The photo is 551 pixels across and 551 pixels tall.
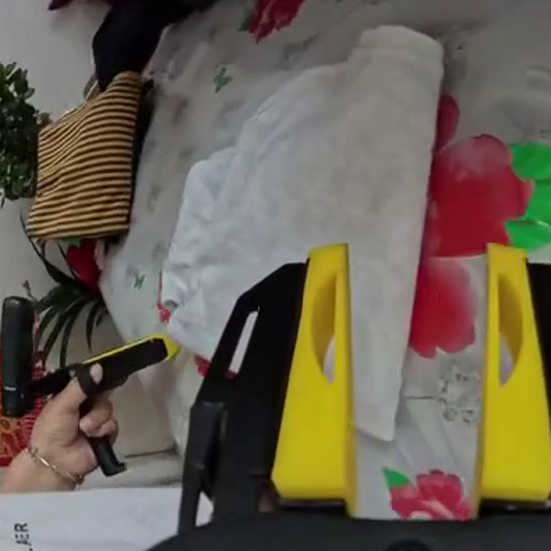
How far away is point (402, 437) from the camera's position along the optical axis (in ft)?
0.63

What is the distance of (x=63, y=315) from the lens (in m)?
1.31

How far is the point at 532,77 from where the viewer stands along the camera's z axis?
0.502 feet

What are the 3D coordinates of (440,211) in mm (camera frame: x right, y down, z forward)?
(85, -34, 191)

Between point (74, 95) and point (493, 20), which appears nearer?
point (493, 20)

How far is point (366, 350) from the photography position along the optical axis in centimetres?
20.9

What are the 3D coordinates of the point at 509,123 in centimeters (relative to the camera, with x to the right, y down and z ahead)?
(11.4, -7.8, 16.2)

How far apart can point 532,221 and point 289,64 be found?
10.49 inches

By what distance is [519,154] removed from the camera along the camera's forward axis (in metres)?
0.16

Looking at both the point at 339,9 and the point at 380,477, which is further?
the point at 339,9

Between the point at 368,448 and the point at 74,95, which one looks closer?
the point at 368,448

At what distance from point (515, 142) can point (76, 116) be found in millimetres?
715

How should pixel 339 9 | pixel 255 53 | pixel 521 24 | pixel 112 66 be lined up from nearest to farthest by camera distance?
1. pixel 521 24
2. pixel 339 9
3. pixel 255 53
4. pixel 112 66

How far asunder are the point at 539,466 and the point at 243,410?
2.24 inches

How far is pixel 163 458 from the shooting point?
2.02 meters

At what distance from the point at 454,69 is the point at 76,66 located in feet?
4.25

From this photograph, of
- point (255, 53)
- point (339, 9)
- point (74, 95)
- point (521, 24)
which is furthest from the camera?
point (74, 95)

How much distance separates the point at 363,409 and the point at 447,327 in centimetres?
6.8

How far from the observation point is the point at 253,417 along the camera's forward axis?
0.08m

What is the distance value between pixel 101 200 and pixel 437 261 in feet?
1.86

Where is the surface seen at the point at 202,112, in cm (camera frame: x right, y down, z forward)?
(-9.7, -19.5, 46.3)

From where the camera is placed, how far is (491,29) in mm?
173

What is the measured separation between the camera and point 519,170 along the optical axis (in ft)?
0.52
